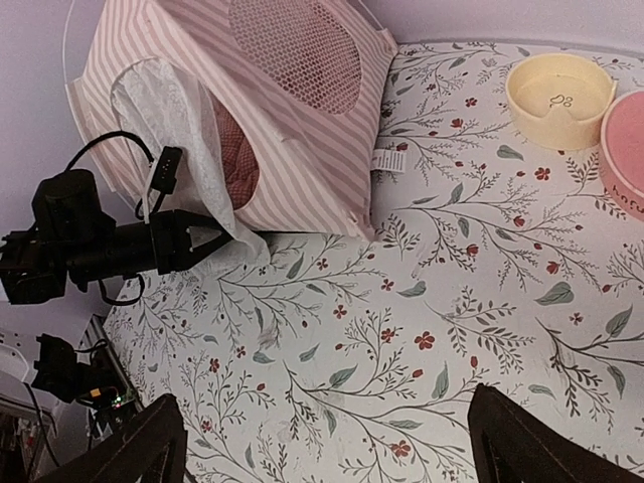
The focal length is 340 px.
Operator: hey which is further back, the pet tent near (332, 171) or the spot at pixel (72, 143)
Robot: The spot at pixel (72, 143).
